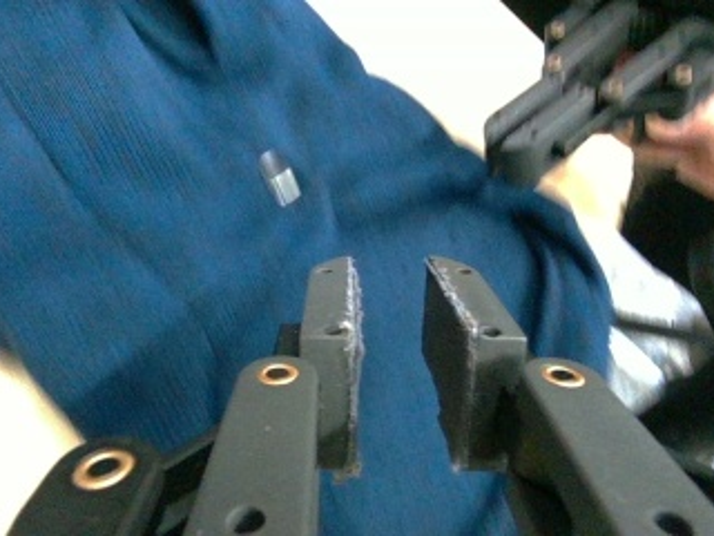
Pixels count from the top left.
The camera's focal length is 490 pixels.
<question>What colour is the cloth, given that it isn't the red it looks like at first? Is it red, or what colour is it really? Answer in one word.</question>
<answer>Blue</answer>
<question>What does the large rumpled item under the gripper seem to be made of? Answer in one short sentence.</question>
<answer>It seems to be made of a soft, ribbed or knitted fabric.</answer>
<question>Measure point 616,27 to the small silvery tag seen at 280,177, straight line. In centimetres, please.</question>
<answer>Around 15.2 centimetres, point to point.</answer>
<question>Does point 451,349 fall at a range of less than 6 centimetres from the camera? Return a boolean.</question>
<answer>false</answer>
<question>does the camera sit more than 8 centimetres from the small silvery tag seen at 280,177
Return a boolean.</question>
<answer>true</answer>
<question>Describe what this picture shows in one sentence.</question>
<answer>A dark robot gripper with two open jaws is above a rumpled blue cloth with a small silvery object on it, and part of another dark gripper is at the upper right.</answer>
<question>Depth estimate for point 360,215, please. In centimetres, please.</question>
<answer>I'd estimate 21.0 centimetres.</answer>
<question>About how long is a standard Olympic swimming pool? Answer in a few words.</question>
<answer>About 50 metres</answer>
